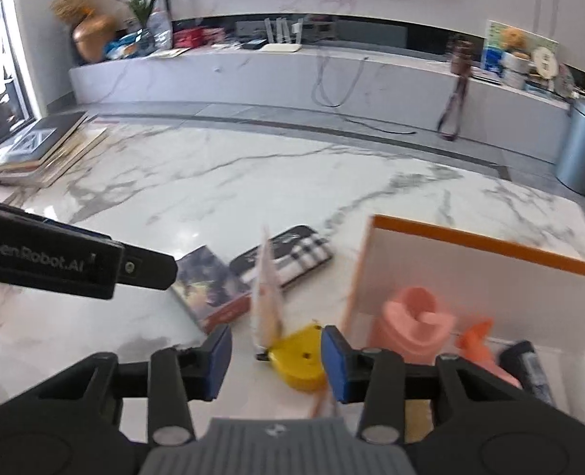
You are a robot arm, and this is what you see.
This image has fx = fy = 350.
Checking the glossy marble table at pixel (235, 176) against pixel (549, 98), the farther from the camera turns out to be pixel (549, 98).
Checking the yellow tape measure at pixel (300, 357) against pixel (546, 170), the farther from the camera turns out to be pixel (546, 170).
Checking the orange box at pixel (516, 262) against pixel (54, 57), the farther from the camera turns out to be pixel (54, 57).
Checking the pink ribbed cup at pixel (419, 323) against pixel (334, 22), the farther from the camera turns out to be pixel (334, 22).
